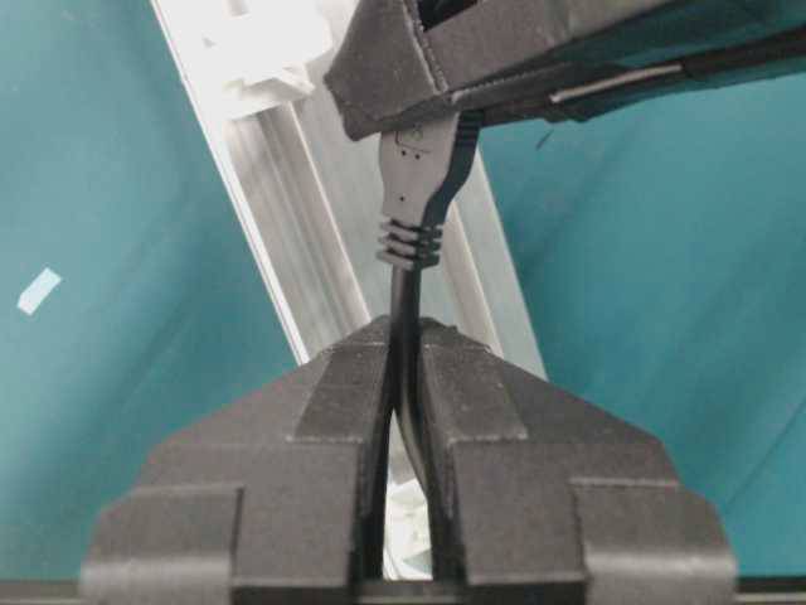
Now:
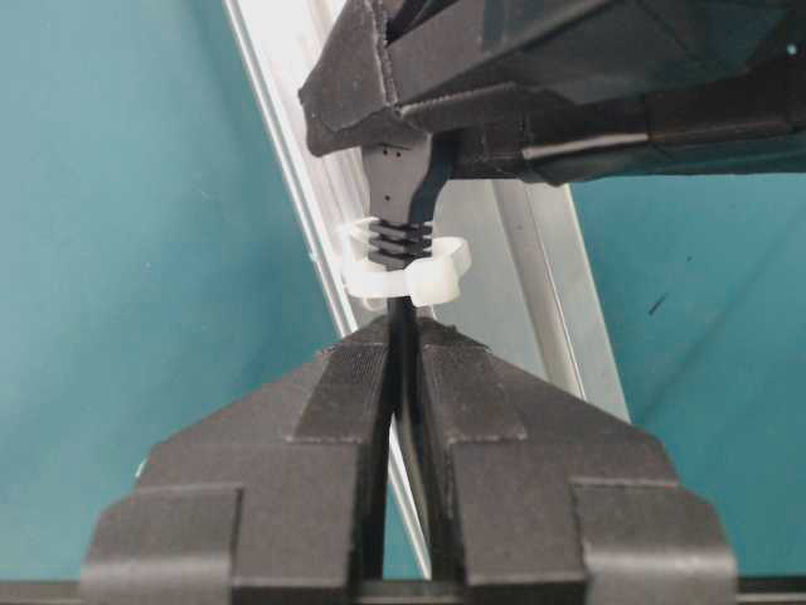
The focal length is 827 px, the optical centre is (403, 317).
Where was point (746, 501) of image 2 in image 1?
[640, 335]
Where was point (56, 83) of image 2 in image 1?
out of view
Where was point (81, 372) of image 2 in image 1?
out of view
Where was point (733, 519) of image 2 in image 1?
[628, 353]
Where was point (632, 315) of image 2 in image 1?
[521, 149]
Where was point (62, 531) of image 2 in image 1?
out of view
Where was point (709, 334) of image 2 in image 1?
[599, 170]
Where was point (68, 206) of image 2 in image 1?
out of view
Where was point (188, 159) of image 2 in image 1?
out of view
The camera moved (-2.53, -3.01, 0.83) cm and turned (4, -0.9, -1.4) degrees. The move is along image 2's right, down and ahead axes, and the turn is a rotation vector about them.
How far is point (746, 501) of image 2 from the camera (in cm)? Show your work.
Match in image 1: (640, 335)
Lens distortion: small
Corrected for the turn = (640, 335) rotated by (-4, 0.9, 1.4) degrees = (654, 399)
Shift in y = 399 − 501 = -102 px
Pixels from centre = 399 − 317 = 82 px
Depth = (focal length × move down − pixels from centre × move ahead) / shift = (827 × (-3.01) − 82 × 0.83) / (-102) = (-2489.27 − 68.06) / (-102) = -2557.33 / (-102) = 25.1 cm
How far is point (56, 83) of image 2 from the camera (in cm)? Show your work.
Match in image 1: out of view, so can't triangulate
Depth by eye ≈ 18.2 cm
